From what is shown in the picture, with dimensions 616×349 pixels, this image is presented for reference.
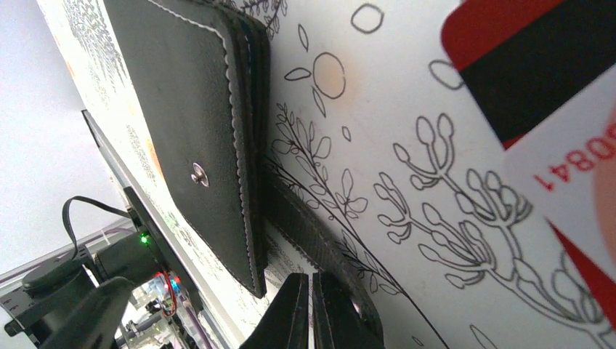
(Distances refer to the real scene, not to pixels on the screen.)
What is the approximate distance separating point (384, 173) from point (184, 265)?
13.10 inches

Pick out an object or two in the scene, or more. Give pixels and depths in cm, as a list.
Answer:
- card holder [188, 138]: 9.7 cm

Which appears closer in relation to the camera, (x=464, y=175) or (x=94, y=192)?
(x=464, y=175)

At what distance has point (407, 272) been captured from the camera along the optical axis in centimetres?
6.7

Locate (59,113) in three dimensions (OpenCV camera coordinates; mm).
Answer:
(-418, -107, 515)

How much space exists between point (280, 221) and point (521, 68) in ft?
0.254

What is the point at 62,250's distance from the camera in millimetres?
649

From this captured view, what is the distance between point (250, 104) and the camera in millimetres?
71

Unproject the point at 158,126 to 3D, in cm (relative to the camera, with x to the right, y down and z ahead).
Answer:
(-5.7, -1.9, 11.8)

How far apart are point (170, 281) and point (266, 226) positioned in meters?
0.334

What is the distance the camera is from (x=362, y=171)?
0.212ft

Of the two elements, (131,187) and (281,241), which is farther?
(131,187)

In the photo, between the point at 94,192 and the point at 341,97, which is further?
the point at 94,192

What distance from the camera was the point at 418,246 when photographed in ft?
0.201

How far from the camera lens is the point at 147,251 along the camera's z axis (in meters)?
0.373

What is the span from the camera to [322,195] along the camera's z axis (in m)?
0.079

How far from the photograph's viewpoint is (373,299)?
82 mm

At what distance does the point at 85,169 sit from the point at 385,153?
69.6cm
